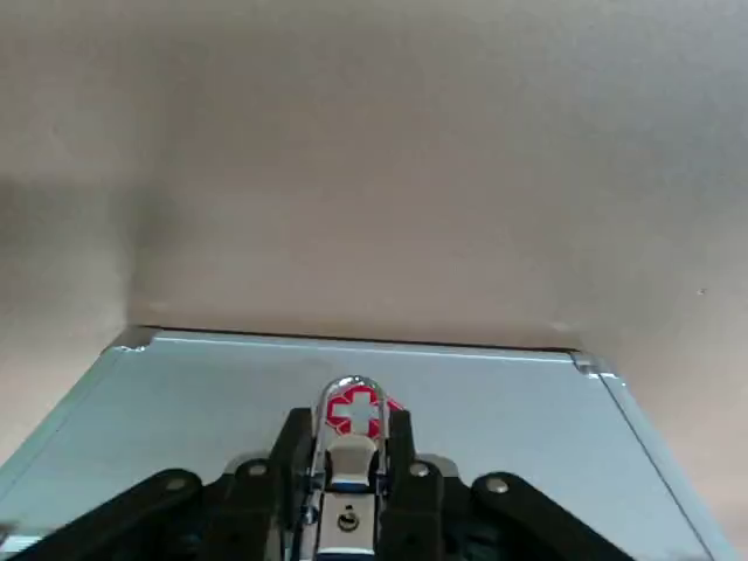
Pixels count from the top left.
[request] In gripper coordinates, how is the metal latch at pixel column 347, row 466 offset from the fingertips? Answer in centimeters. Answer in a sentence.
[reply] The metal latch at pixel column 347, row 466 is 0.1 cm to the left, 0.6 cm down and 1.1 cm back.
